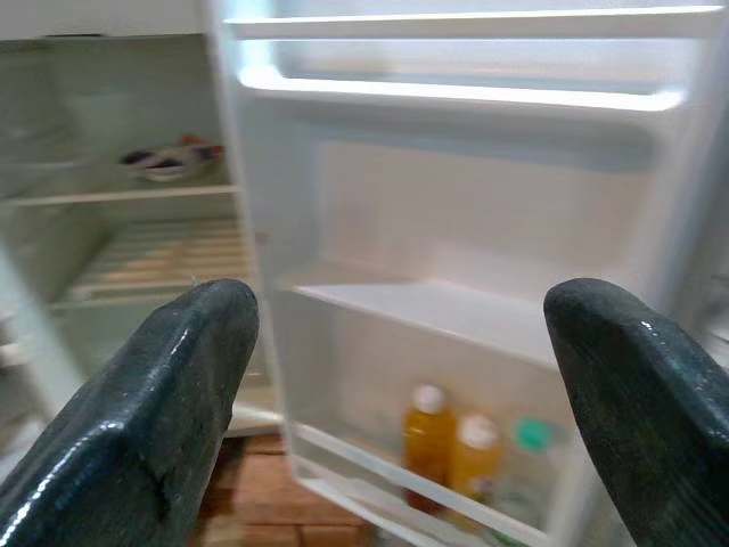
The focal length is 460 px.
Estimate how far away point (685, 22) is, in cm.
23.9
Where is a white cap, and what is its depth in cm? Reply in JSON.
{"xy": [476, 430], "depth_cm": 51.2}
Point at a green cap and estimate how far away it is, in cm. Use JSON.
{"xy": [532, 432], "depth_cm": 46.8}
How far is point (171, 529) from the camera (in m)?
0.066
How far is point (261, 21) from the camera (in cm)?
37.0
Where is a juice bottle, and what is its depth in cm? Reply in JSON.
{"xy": [428, 421], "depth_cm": 53.3}
